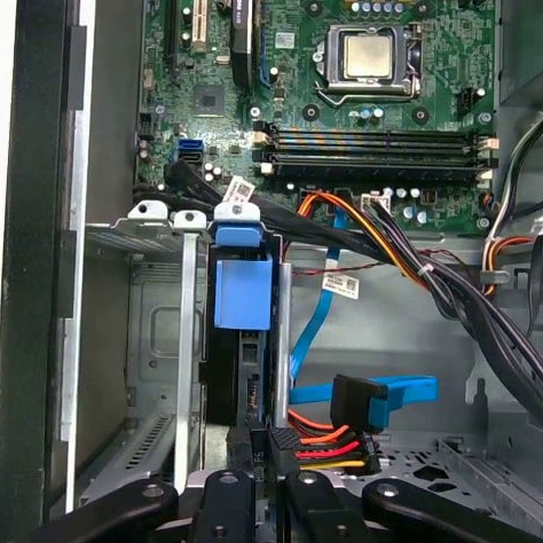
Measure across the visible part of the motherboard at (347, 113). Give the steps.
Real size ≈ 24.4 cm
Edge pixels: (140, 113), (493, 113)
Apparent size = 493 − 140 = 353 px
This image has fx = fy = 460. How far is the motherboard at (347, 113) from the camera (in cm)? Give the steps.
Depth = focal length × real size ÷ apparent size = 460 × 24.4 ÷ 353 = 31.8 cm
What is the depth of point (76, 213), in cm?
16.6
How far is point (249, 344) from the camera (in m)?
0.18
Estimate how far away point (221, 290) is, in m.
0.17
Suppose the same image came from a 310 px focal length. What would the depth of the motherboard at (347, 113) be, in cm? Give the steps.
Depth = focal length × real size ÷ apparent size = 310 × 24.4 ÷ 353 = 21.4 cm
